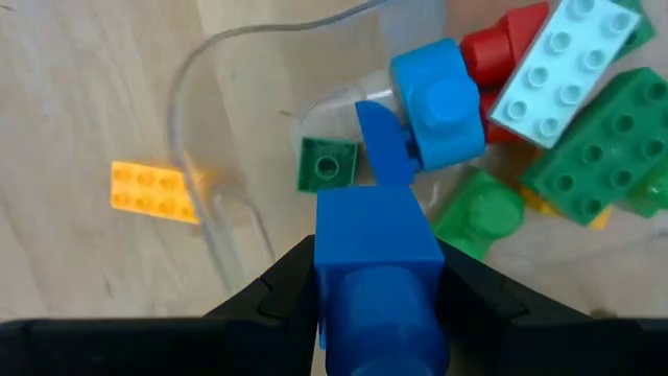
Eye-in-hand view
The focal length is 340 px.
Input: Sweeping the blue brick seen at (439, 94) away from the yellow brick seen at (149, 191) means moving it which way in the image, right or left?
Output: right
Input: Hit the blue brick seen at (439, 94) sideways toward the farthest side edge of the frame. Which way is that, right or left?
Output: left
Input: Rotating the picture 90 degrees counterclockwise, which would sit farther right, the blue brick seen at (439, 94) or the small green brick seen at (328, 160)?
Output: the small green brick
Input: Which direction, right or left as seen by the camera, moves the small green brick seen at (328, 160) horizontally farther from the yellow brick seen at (149, 191)?
Output: right
